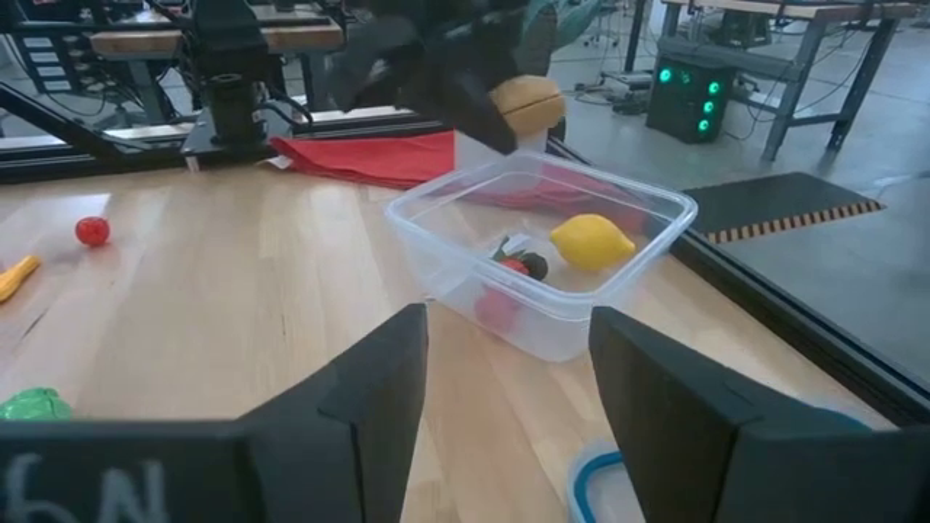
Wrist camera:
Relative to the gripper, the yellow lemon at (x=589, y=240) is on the right.
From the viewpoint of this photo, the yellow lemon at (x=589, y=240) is 35.9 centimeters away.
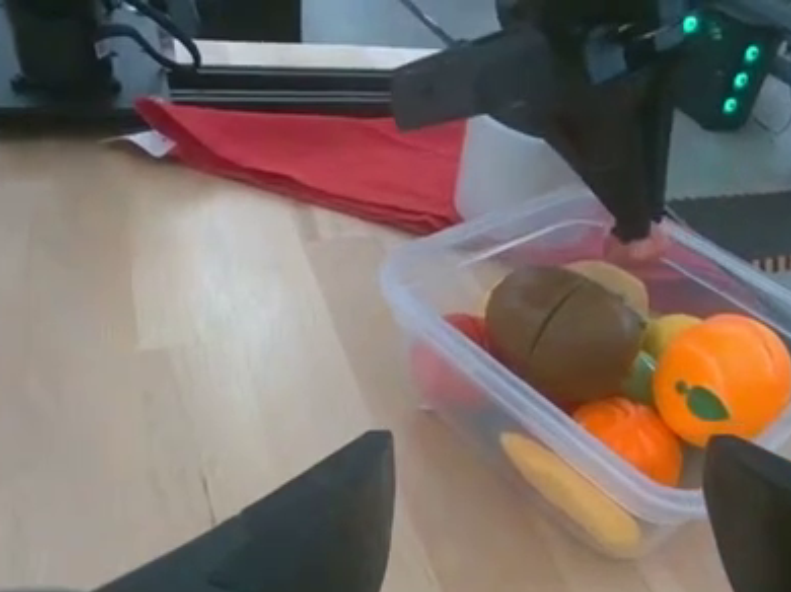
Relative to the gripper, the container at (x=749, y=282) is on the right.
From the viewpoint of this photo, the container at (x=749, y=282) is 33.4 centimeters away.
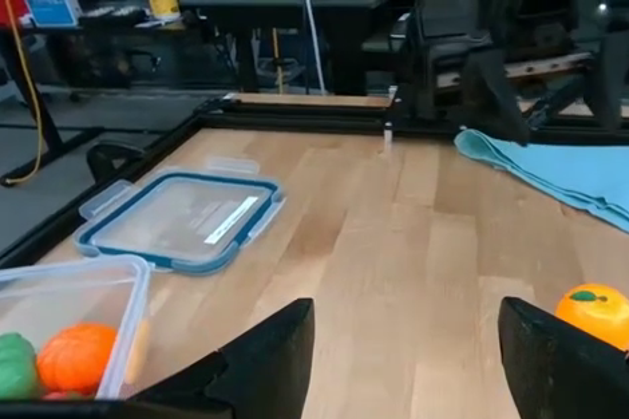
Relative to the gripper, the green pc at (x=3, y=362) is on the left.
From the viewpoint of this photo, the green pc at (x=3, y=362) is 27.3 centimeters away.
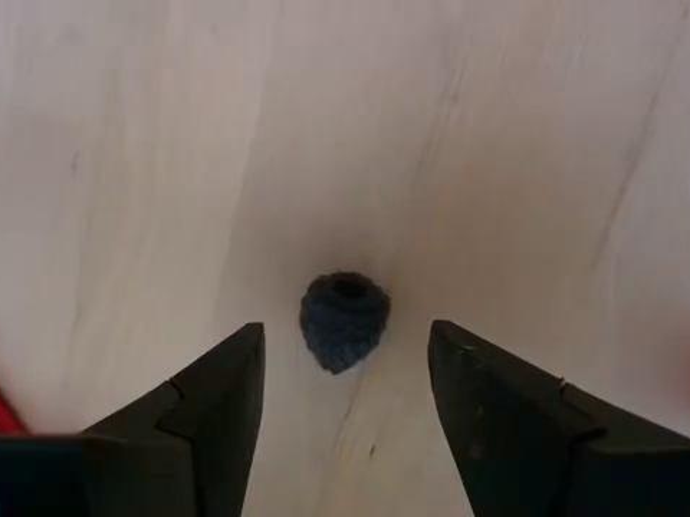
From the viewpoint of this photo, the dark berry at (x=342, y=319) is 11.5 centimeters away.
